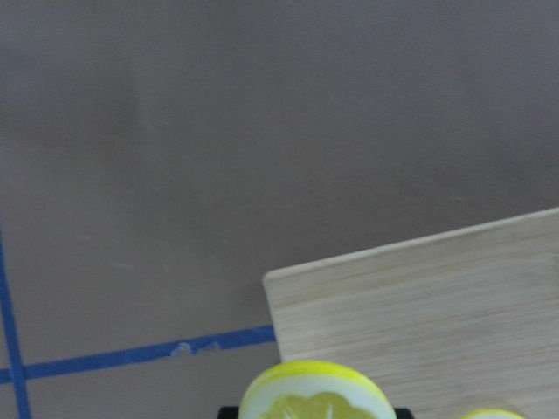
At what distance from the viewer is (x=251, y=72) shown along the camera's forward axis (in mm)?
254

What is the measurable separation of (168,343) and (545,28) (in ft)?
0.958

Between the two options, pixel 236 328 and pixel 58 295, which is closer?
pixel 236 328

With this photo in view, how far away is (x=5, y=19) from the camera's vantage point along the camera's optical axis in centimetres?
28.9

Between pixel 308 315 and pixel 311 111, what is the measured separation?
12.3cm

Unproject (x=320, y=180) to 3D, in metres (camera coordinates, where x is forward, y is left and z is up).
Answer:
(0.245, -0.024, 0.017)

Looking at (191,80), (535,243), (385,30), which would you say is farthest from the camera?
(191,80)

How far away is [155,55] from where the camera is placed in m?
0.267

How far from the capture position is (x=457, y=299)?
8.78 inches

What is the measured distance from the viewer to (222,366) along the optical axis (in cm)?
25.3

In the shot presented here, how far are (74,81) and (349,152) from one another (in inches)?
7.63

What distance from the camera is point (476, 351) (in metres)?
0.221

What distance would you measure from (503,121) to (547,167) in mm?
34

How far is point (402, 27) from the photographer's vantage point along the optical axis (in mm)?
239

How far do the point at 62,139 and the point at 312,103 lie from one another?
0.173 metres

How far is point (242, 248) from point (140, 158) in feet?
0.299

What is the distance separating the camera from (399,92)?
23.8cm

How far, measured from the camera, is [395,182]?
0.777 ft

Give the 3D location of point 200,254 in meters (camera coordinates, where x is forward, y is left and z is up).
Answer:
(0.258, 0.051, -0.030)

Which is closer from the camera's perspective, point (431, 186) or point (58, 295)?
point (431, 186)

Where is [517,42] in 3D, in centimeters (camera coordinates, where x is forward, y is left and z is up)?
(22.7, -13.4, 9.4)

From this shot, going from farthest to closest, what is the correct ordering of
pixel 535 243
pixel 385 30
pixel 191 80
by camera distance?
pixel 191 80, pixel 385 30, pixel 535 243

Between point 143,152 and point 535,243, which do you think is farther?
point 143,152
